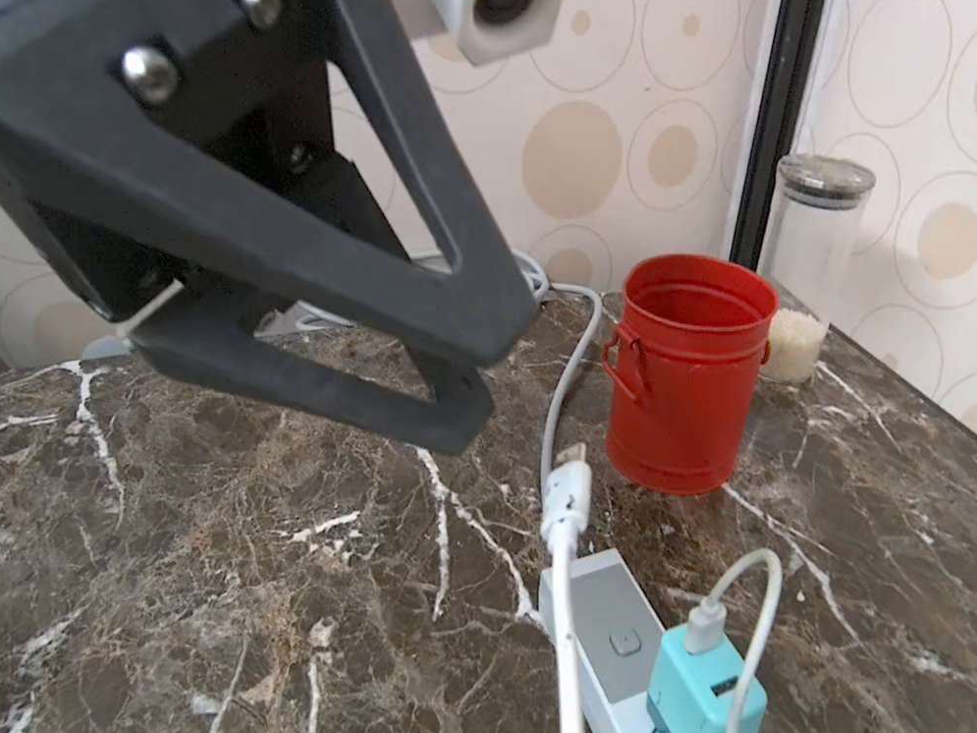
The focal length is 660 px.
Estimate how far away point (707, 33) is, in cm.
62.7
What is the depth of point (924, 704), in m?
0.324
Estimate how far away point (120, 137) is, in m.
0.092
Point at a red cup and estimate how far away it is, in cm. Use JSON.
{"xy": [687, 373], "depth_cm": 37.8}
